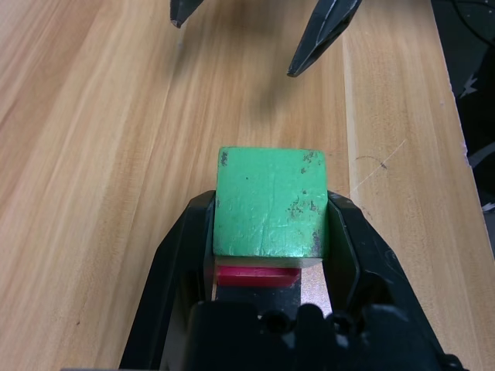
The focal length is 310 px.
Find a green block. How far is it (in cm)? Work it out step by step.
Position in the image: (269, 203)
Edges: (216, 201), (326, 205)
Span in the image = sqrt((326 - 216)**2 + (205 - 201)**2) = 110 px
Actual span ~ 3.9 cm
Distance from the camera = focal length * actual span / span in the image = 310 * 3.9 / 110 = 11.0 cm
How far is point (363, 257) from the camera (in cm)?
8.3
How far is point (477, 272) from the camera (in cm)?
18.5
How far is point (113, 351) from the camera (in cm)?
15.6
